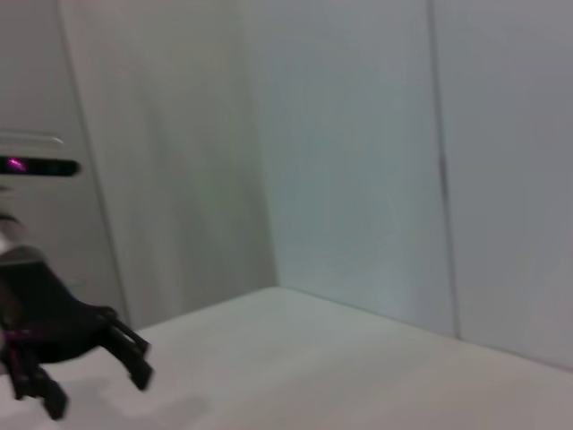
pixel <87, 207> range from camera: 1893 mm
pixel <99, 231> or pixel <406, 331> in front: pixel <406, 331>
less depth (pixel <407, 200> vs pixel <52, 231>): pixel <407, 200>
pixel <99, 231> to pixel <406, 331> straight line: 1479 mm
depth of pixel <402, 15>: 624 mm
